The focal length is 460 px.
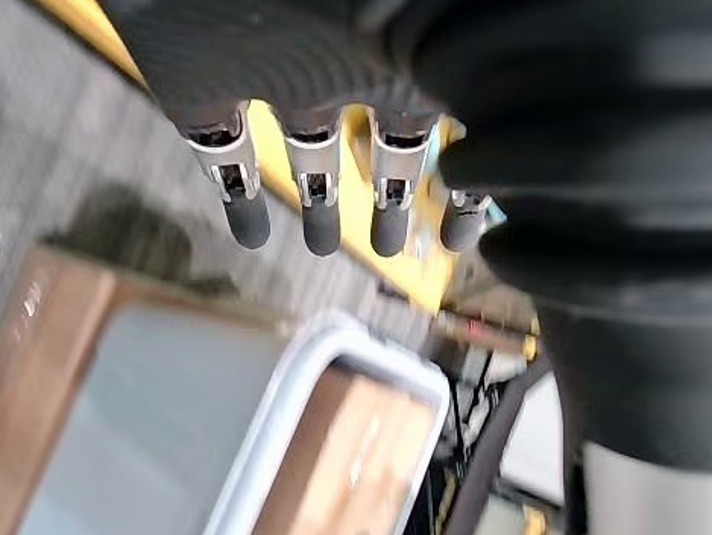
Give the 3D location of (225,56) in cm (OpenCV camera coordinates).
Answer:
(-2.3, -3.6, 8.5)

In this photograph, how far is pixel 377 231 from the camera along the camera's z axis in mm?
171

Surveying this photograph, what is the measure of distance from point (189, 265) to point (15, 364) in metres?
0.284

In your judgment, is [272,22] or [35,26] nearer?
[272,22]

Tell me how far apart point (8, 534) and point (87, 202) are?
397mm

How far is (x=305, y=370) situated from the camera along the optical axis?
0.338 metres

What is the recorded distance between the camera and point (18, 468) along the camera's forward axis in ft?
1.630

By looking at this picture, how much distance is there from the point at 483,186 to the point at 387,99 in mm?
34

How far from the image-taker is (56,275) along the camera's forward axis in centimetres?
54.2

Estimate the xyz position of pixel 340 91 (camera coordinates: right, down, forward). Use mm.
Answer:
(-3, -32, 90)

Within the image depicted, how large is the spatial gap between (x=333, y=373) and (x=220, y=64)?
30.3 centimetres

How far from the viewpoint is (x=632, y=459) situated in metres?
0.057

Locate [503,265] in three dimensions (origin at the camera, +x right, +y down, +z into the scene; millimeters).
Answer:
(22, 0, 67)

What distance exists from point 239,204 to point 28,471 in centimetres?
52.8

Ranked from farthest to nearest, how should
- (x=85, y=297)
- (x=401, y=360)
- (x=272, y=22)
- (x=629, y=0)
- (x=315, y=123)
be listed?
(x=85, y=297)
(x=401, y=360)
(x=315, y=123)
(x=272, y=22)
(x=629, y=0)

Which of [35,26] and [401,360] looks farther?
[35,26]

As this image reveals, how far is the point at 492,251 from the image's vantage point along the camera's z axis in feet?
0.225

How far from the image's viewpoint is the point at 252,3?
0.235ft

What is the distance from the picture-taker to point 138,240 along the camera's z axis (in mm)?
685

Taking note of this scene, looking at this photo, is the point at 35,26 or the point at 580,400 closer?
the point at 580,400

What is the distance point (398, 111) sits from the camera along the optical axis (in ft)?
0.323

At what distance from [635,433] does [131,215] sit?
71.4cm

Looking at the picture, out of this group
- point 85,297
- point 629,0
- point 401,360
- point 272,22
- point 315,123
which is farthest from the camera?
point 85,297
